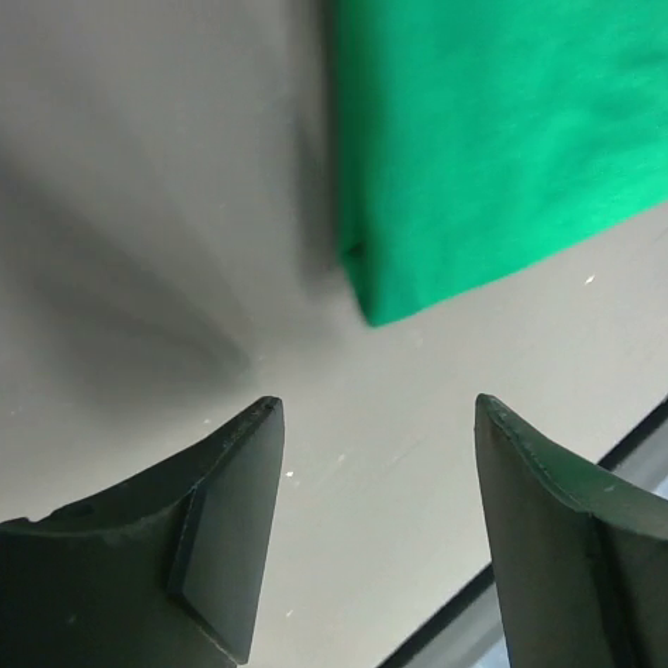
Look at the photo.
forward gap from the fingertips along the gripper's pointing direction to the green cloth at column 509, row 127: 42mm
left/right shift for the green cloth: right: 31mm
